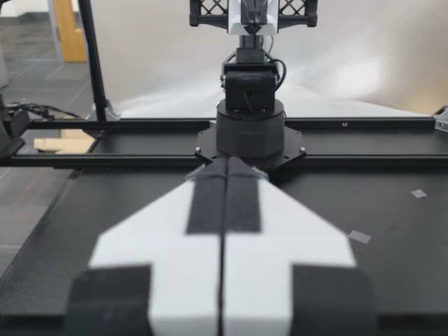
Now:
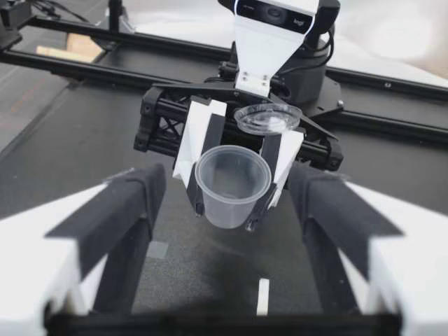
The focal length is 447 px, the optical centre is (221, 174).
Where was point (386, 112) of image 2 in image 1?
[346, 149]
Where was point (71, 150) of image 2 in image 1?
[83, 230]
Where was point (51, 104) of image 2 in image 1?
[59, 195]
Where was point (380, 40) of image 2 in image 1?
[334, 85]
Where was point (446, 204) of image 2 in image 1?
[402, 220]
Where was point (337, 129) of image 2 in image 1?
[305, 172]
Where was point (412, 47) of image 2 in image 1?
[363, 86]
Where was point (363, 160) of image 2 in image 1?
[329, 195]
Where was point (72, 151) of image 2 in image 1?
[83, 232]
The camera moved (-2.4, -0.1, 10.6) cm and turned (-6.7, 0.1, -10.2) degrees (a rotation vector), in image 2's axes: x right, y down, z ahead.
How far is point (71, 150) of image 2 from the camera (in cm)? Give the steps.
In image 1: (83, 230)
Lens distortion: small
Corrected for the turn = (83, 230) rotated by (6.7, -0.1, 10.2) degrees = (80, 153)
Shift in x = 80 − 71 = 9 px, too small to triangulate
Estimated depth ≈ 53.5 cm
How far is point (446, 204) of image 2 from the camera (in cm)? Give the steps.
In image 1: (402, 220)
Lens distortion: small
Corrected for the turn = (402, 220) rotated by (6.7, -0.1, 10.2) degrees = (393, 199)
Shift in x = 393 − 446 = -53 px
Pixels from centre = 393 − 221 = 172 px
Depth = (focal length × move right − pixels from centre × move ahead) / shift = (447 × (-2.4) − 172 × 10.6) / (-53) = (-1072.8 − 1823.2) / (-53) = -2896 / (-53) = 54.6 cm
